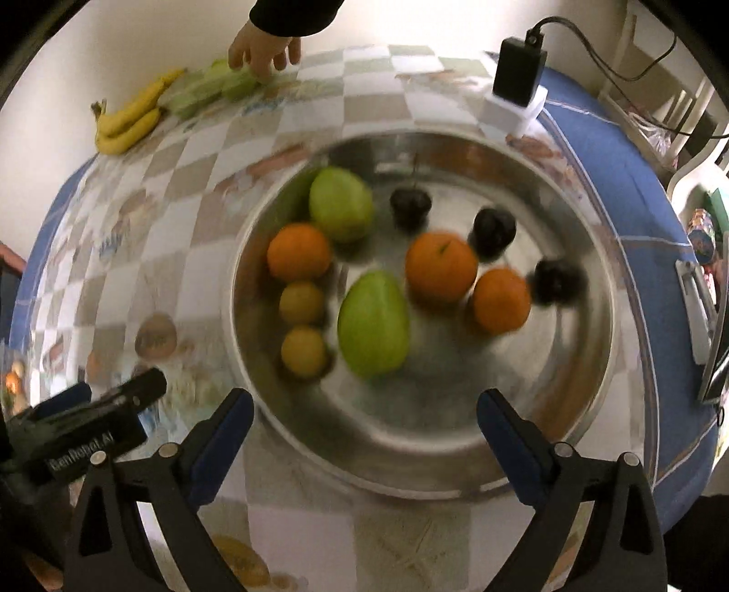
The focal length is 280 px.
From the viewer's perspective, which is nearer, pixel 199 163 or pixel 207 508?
pixel 207 508

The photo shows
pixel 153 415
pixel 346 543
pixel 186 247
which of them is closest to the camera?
pixel 346 543

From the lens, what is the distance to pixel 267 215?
0.159 meters

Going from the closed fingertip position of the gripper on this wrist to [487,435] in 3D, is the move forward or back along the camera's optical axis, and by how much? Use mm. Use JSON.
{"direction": "back", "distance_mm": 38}

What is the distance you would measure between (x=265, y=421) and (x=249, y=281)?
8.3 centimetres

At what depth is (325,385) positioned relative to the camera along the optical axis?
0.495 feet

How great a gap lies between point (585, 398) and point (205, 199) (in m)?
0.317

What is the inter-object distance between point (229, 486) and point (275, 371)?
0.283ft

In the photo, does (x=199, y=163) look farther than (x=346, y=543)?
Yes

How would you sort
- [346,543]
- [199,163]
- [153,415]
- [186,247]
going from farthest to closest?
1. [199,163]
2. [186,247]
3. [153,415]
4. [346,543]

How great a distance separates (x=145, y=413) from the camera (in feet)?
0.505

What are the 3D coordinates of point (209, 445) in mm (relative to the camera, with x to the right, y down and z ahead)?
(-47, 40, 69)

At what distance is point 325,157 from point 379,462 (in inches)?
7.39

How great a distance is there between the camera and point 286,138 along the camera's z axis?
221 millimetres

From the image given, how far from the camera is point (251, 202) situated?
20.0cm

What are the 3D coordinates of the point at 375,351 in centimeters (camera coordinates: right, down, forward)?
(0.5, 1.7, 12.4)

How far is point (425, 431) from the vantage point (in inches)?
5.48

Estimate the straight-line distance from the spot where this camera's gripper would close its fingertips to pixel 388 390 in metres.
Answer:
0.024

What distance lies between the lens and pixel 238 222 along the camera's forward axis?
19.5 cm

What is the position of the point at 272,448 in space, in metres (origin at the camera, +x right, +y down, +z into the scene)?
(-0.053, 0.079, 0.143)

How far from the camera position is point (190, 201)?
21.2 centimetres

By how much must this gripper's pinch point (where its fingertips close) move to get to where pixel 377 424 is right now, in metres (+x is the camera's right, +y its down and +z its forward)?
(0.007, 0.024, 0.013)

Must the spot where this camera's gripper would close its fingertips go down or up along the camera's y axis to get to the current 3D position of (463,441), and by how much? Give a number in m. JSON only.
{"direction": "down", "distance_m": 0.033}

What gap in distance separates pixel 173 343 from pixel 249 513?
130 millimetres

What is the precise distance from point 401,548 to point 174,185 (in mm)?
368

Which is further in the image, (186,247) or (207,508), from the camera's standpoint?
(186,247)

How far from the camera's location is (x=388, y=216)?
7.12 inches
